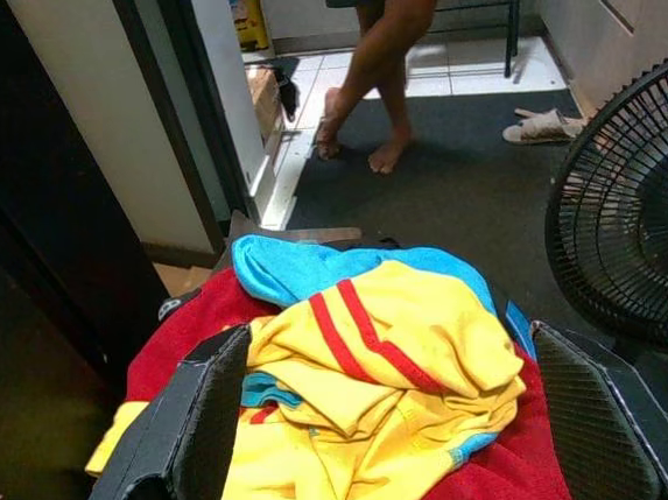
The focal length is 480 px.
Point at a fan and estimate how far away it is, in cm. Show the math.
Pixel: (623, 215)
Endpoints: (622, 90), (622, 339)
Apparent size = 339 − 90 = 249 px
Real size ≈ 26.8 cm
Depth = focal length × real size / apparent size = 480 × 26.8 / 249 = 51.7 cm
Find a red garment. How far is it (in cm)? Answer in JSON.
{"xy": [224, 305], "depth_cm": 39.7}
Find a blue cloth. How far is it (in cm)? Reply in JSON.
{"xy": [281, 273], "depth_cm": 37.5}
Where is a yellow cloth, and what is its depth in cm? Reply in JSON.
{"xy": [338, 466], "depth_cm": 28.1}
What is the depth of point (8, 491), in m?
0.267
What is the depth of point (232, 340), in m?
0.103
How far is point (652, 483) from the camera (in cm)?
6.6
